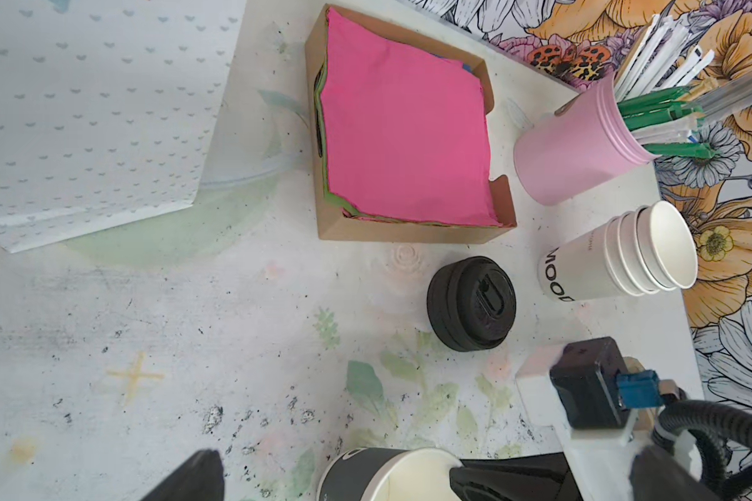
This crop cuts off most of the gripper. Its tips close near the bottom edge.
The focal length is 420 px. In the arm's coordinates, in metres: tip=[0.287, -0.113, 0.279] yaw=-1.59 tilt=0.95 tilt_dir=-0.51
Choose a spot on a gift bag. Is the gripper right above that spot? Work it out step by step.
Gift bag: at (39, 69)
Going straight down, the gripper lands at: (230, 418)
Error right in the image: about -0.109 m
Error up in the image: about 0.123 m
Image right, in the arm's axes = (cos(yaw), sin(yaw)) = (cos(-1.59), sin(-1.59)) = (-0.019, -1.000)
Image up, in the arm's axes = (-sin(yaw), cos(yaw)) = (1.000, -0.019)
Move = error right * image right + error up * image up = -0.109 * (-0.019, -1.000) + 0.123 * (1.000, -0.019) = (0.125, 0.107) m
New position = tip + move = (0.287, -0.113) + (0.125, 0.107) = (0.412, -0.006) m
Distance to move = sqrt(0.125^2 + 0.107^2) = 0.165 m
Lined up (within 0.02 m)? 0.165 >= 0.02, so no
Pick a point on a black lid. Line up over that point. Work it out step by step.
Black lid: at (471, 302)
Going straight down, the gripper lands at: (230, 418)
Error right in the image: about 0.198 m
Error up in the image: about 0.094 m
Image right, in the arm's axes = (cos(yaw), sin(yaw)) = (cos(-1.59), sin(-1.59)) = (-0.019, -1.000)
Image up, in the arm's axes = (-sin(yaw), cos(yaw)) = (1.000, -0.019)
Move = error right * image right + error up * image up = 0.198 * (-0.019, -1.000) + 0.094 * (1.000, -0.019) = (0.090, -0.200) m
New position = tip + move = (0.287, -0.113) + (0.090, -0.200) = (0.377, -0.313) m
Distance to move = sqrt(0.090^2 + (-0.200)^2) = 0.219 m
Lined up before moving (within 0.02 m)? 0.219 >= 0.02, so no
